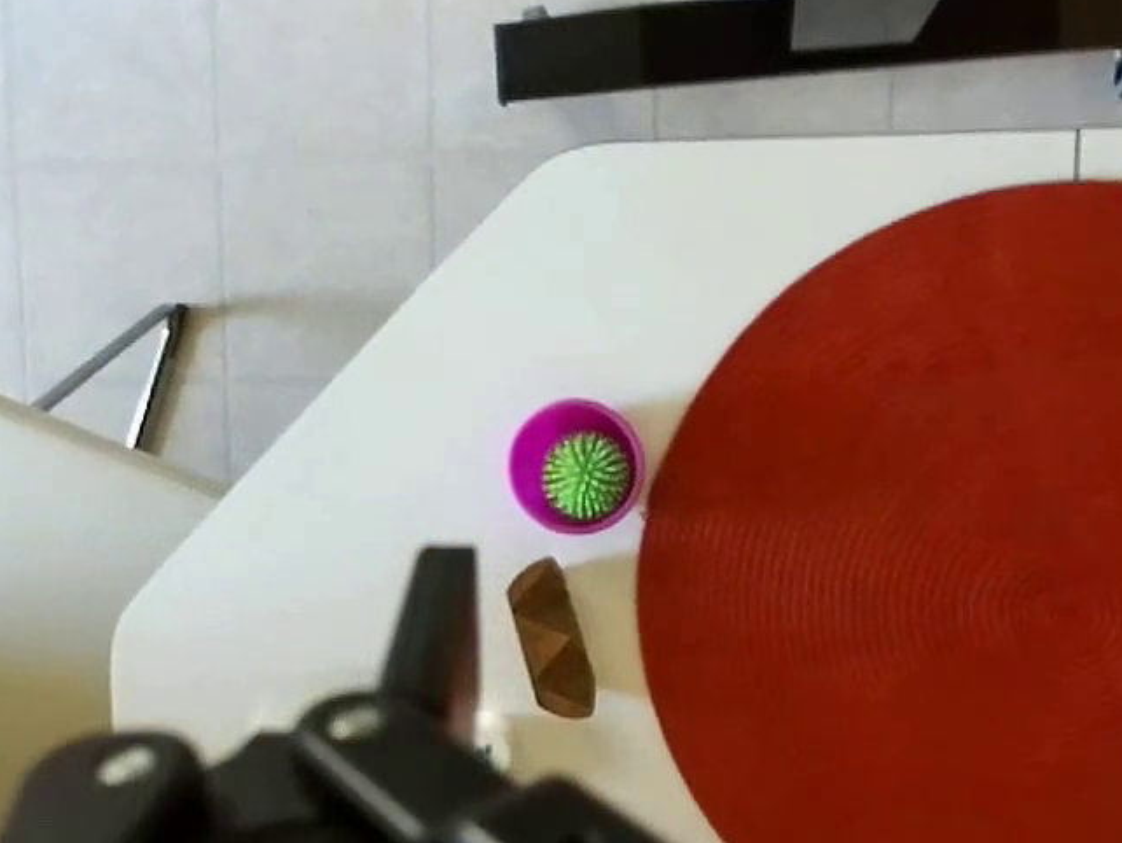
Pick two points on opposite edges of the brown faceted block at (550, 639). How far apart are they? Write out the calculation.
Actual span ≈ 7.2 cm
Opposite edges: (529, 566), (574, 718)
Apparent span = sqrt((574 - 529)^2 + (718 - 566)^2) = 159 px
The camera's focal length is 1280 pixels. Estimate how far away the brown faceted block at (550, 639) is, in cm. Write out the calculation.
Distance from the camera = focal length * actual span / apparent span = 1280 * 7.2 / 159 = 58.0 cm
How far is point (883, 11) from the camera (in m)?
0.920
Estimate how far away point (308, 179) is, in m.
1.360
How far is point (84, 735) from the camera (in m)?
0.924
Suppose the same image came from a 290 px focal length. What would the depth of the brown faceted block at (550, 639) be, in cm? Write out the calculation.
Distance from the camera = focal length * actual span / apparent span = 290 * 7.2 / 159 = 13.1 cm
